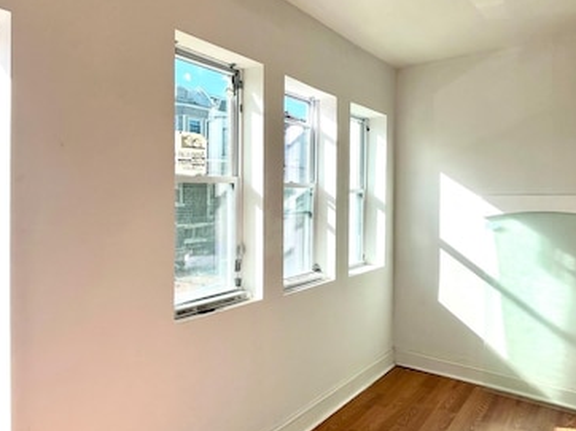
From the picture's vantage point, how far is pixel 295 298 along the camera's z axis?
2770 mm

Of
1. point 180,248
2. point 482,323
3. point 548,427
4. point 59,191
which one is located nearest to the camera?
point 59,191

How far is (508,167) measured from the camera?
3.66m

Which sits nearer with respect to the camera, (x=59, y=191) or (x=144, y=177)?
(x=59, y=191)

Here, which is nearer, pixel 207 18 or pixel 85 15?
pixel 85 15

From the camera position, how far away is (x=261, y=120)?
8.13ft

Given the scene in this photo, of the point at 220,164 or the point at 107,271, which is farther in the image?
the point at 220,164

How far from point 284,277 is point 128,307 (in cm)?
128

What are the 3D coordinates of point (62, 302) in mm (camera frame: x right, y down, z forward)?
(-786, 305, 1464)

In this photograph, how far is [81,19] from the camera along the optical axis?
4.91 feet

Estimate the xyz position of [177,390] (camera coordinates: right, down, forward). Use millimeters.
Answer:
(-501, 776, 1950)

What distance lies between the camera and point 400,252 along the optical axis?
4.14 metres

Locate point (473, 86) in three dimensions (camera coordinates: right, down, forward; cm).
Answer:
(140, -101, 376)

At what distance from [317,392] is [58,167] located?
2.30 m

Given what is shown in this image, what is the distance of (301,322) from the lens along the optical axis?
2.84 meters

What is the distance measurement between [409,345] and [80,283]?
10.7ft

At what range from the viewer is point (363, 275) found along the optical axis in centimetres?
362

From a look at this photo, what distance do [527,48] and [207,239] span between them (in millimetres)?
2789

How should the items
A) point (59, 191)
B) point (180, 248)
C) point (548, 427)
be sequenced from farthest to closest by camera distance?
point (548, 427)
point (180, 248)
point (59, 191)

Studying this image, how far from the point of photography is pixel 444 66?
12.7ft

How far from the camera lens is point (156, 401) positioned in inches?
72.7

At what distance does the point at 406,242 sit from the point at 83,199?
3.13m

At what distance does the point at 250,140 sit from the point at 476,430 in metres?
2.33
